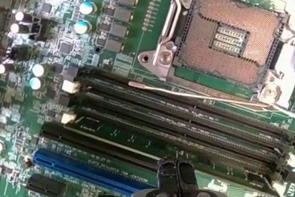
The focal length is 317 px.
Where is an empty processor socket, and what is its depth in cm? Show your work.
Location: (230, 32)
Edges: (185, 26), (274, 53)
Apparent size = sqrt((274 - 185)**2 + (53 - 26)**2) = 93 px
Physical size ~ 5.8 cm
Depth = focal length * physical size / apparent size = 317 * 5.8 / 93 = 19.8 cm
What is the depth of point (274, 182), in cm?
19.6
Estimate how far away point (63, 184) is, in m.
0.225
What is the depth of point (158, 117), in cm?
21.1
